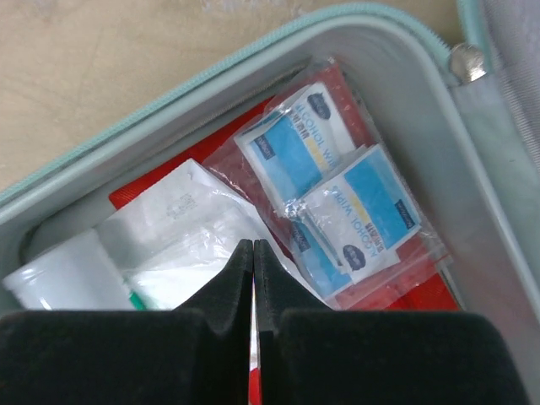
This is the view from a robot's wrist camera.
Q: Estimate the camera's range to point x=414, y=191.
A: 19.8 cm
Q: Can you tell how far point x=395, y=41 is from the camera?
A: 13.5 cm
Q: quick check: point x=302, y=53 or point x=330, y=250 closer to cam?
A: Point x=302, y=53
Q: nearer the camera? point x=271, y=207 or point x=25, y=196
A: Point x=25, y=196
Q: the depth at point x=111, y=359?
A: 3.1 cm
